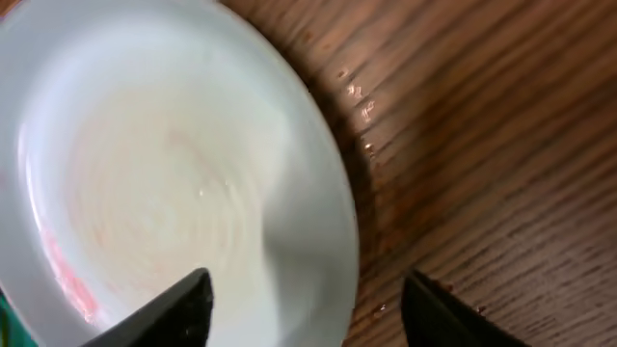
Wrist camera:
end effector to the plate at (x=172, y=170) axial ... 45 millimeters
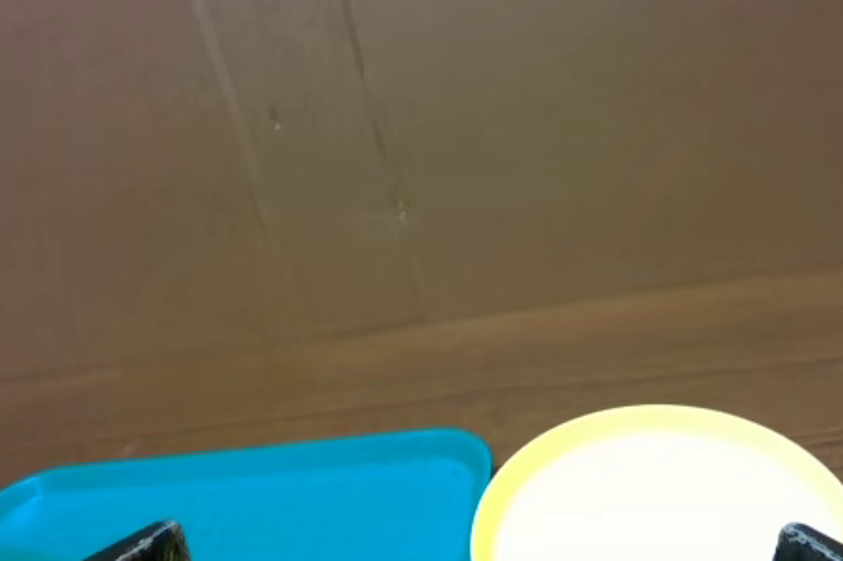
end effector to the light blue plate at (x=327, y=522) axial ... 232 millimeters
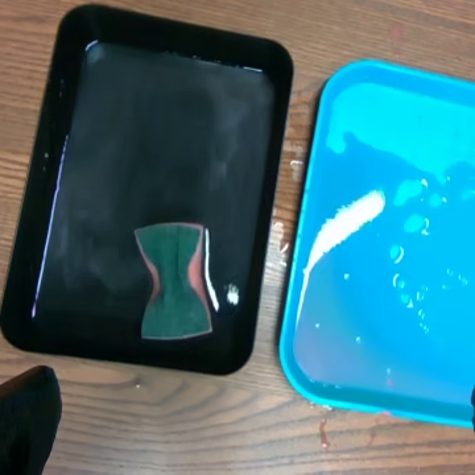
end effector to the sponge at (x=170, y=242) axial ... 226 millimeters
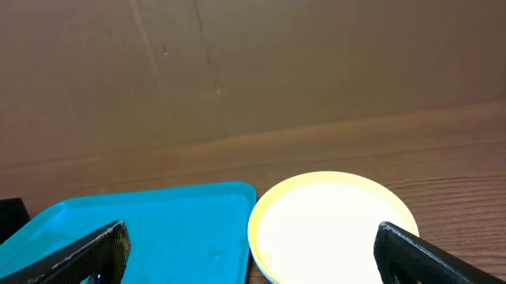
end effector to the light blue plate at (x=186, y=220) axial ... 232 millimeters
